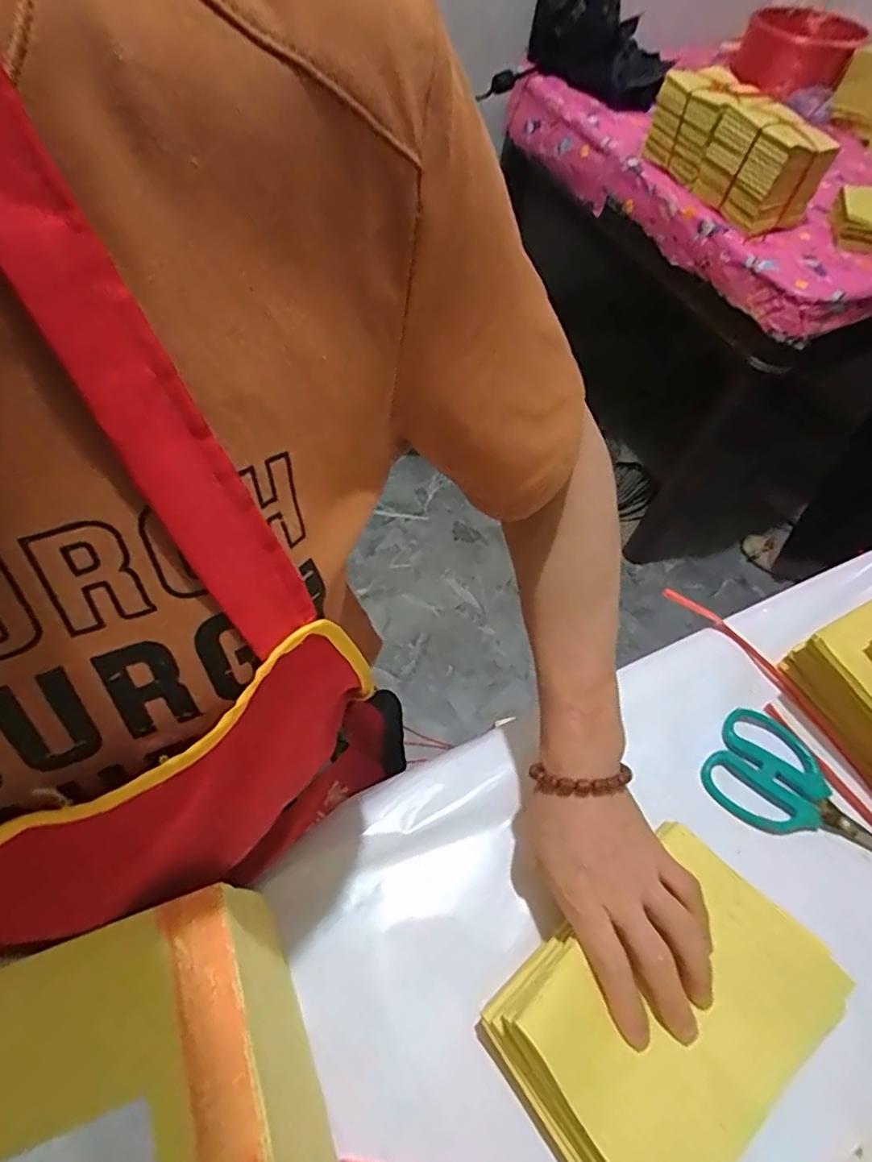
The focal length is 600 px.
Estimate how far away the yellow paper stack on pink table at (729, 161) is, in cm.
107.7
